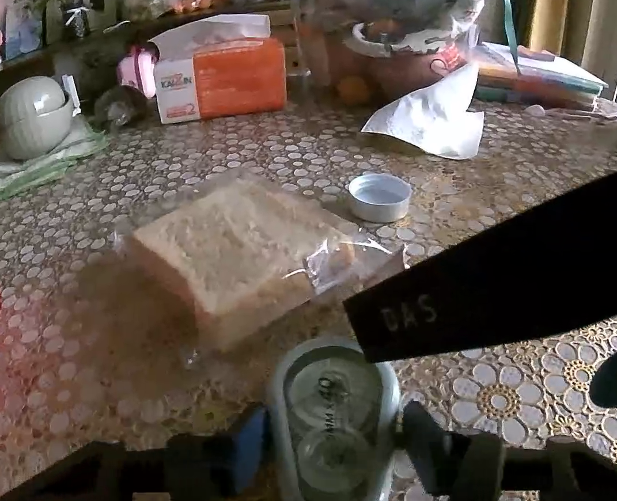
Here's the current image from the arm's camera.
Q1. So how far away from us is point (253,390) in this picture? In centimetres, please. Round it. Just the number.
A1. 18

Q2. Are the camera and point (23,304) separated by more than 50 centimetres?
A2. No.

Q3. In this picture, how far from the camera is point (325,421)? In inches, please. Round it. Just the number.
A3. 5

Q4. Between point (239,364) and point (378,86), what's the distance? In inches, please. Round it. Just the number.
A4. 13

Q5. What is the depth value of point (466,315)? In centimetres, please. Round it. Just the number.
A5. 8

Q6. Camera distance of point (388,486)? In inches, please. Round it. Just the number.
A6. 5

